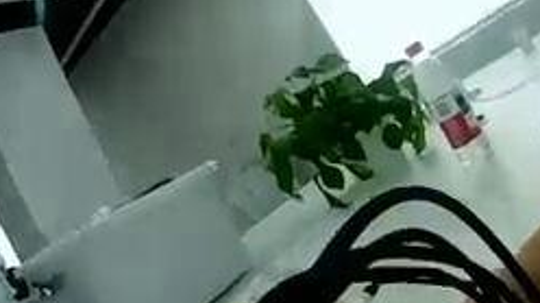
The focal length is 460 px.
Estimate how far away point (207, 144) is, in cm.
356.2
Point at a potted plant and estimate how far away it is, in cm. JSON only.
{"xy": [323, 110], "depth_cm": 101.8}
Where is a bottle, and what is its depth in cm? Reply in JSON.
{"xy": [438, 88], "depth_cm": 71.4}
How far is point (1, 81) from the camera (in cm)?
289.0
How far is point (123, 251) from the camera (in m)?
0.729
